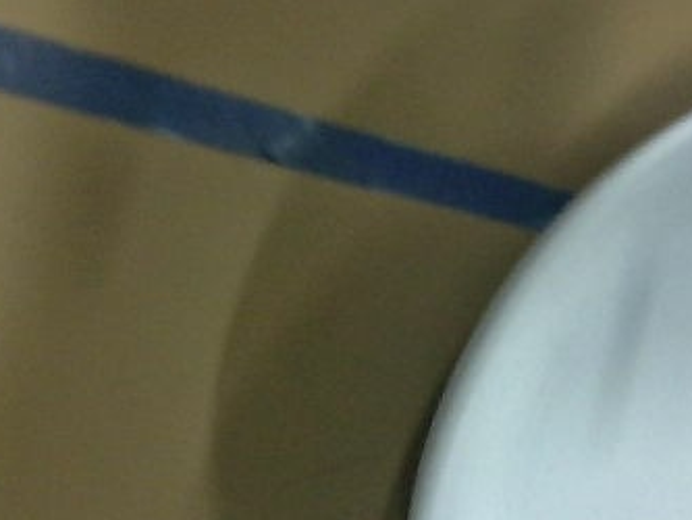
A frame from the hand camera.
3D dist pixel column 138, row 11 to pixel column 672, row 26 ... 11.9 cm.
closest to lens, pixel column 138, row 11 or pixel column 672, row 26 ... Pixel column 138, row 11.
viewer distance to pixel column 213, row 444 ... 19.8 cm.
depth reading for pixel column 578, row 250 ... 21.8 cm.
pixel column 119, row 406 distance from lens ... 19.0 cm.
